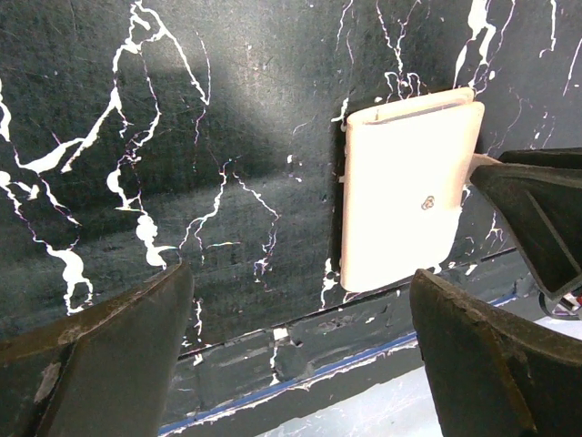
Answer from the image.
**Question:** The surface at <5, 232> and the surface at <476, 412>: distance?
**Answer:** 16.6 cm

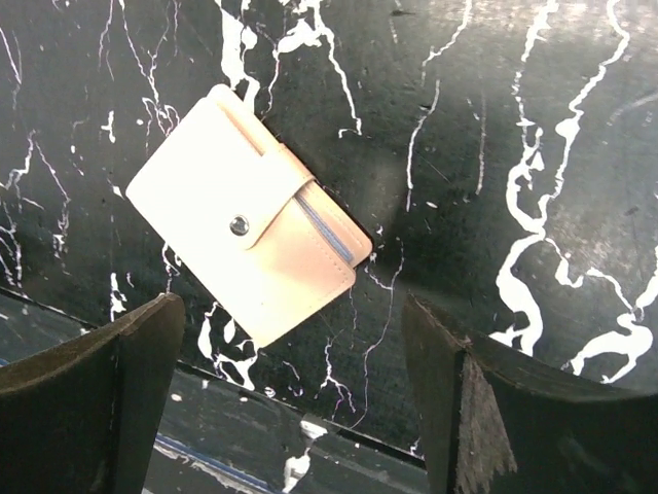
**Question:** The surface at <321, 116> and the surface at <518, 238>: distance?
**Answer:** 9.8 cm

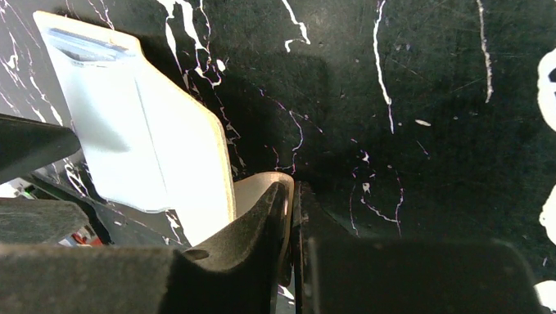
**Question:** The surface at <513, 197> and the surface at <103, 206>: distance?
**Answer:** 32.5 cm

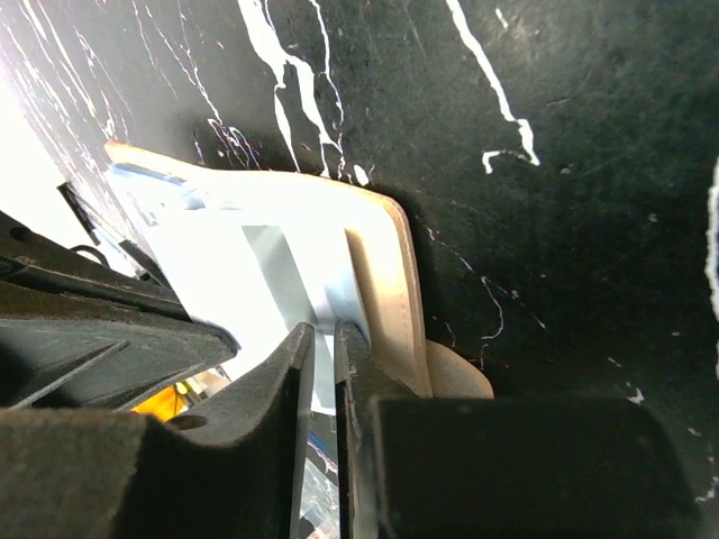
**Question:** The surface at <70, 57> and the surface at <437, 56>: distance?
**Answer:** 23.7 cm

